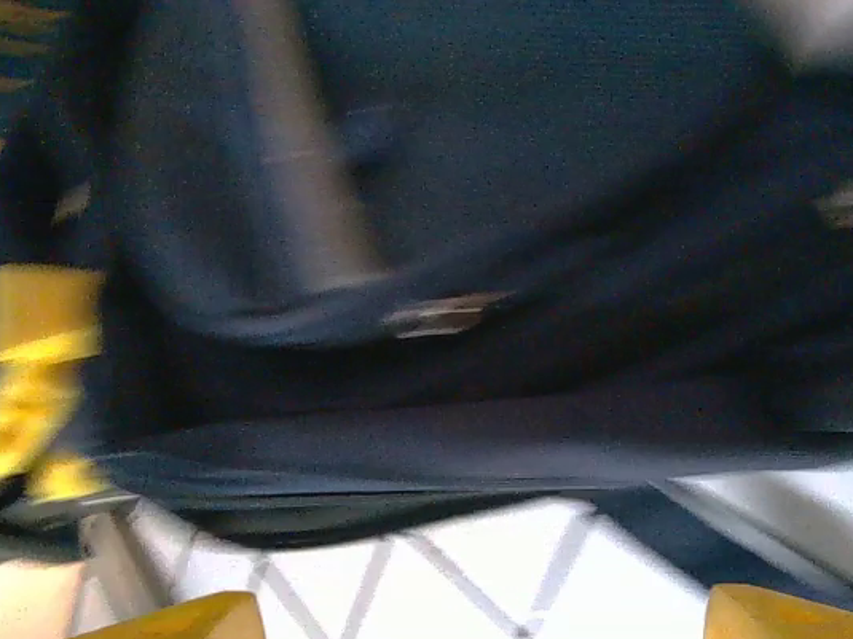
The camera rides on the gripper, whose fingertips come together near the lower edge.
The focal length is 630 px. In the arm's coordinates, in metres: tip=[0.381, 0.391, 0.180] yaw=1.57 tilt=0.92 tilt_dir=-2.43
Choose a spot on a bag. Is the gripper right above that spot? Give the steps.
Bag: at (483, 192)
Going straight down, the gripper lands at: (790, 552)
Gap right in the image ≈ -0.019 m
Gap up in the image ≈ 0.086 m
Image right, in the arm's axes = (cos(yaw), sin(yaw)) = (cos(1.57), sin(1.57)) = (0.001, 1.000)
Image up, in the arm's axes = (-sin(yaw), cos(yaw)) = (-1.000, 0.001)
Move = gap right × image right + gap up × image up = -0.019 × (0.001, 1.000) + 0.086 × (-1.000, 0.001) = (-0.086, -0.019) m
Target = tip + move = (0.381, 0.391) + (-0.086, -0.019) = (0.295, 0.372) m
Length of the move = √((-0.086)² + (-0.019)²) = 0.088 m
Lined up (within 0.02 m)? 0.088 ≥ 0.02, so no
